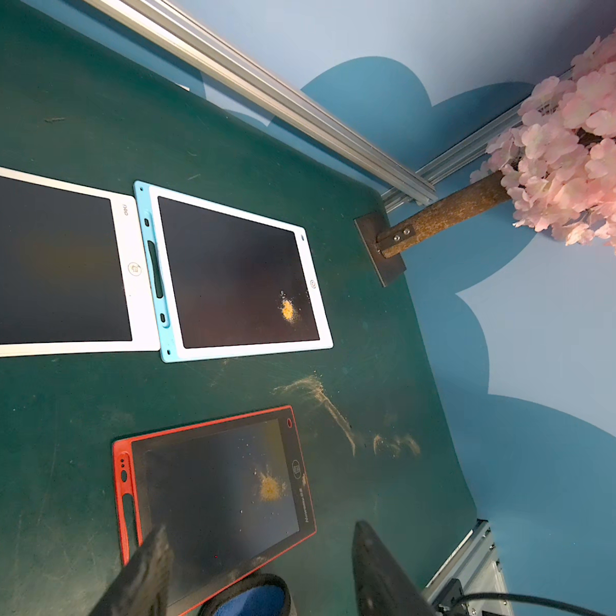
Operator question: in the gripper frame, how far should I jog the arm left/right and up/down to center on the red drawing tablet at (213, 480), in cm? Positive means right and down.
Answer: -4.5, 18.5
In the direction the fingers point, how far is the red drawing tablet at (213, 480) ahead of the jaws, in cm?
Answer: 17.3
